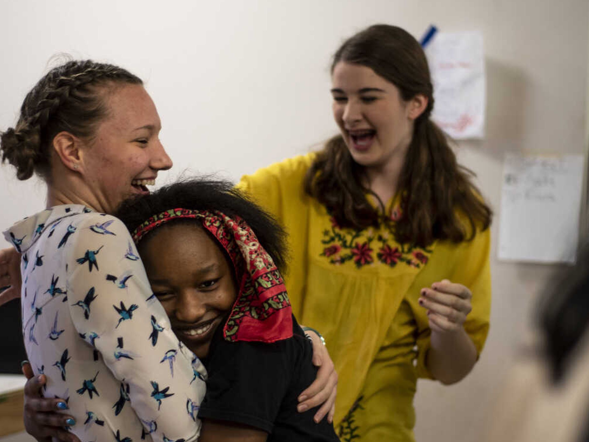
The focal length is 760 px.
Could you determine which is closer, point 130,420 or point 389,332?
point 130,420

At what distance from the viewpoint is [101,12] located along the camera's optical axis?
9.58 feet

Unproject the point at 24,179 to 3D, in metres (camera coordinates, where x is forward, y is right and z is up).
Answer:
(1.16, -0.41, 0.06)

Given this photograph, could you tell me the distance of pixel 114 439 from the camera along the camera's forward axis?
93 centimetres

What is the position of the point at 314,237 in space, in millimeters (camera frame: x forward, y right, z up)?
(1720, 44, -38)

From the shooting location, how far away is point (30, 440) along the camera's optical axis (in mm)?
2944

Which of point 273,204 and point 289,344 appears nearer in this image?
point 289,344

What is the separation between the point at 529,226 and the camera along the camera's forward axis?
8.52 feet

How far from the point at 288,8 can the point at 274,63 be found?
8.0 inches

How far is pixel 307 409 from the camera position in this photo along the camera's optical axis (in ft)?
3.31

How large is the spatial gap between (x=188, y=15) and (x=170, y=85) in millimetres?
270

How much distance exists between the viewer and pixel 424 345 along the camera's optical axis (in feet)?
5.61

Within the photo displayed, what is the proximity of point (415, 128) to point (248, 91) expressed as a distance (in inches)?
43.8

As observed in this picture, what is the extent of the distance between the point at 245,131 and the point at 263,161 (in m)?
0.13

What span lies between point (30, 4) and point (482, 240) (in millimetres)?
2068

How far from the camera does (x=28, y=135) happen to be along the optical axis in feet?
3.64

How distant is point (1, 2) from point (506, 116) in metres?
1.94

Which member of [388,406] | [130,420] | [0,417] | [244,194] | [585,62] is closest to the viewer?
[130,420]

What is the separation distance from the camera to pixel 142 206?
3.51ft

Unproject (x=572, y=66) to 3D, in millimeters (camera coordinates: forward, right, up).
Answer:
(2548, 910, 505)

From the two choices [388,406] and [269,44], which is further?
[269,44]

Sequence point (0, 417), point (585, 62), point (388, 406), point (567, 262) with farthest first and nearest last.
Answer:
point (585, 62)
point (0, 417)
point (388, 406)
point (567, 262)

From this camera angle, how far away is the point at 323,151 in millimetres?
1831
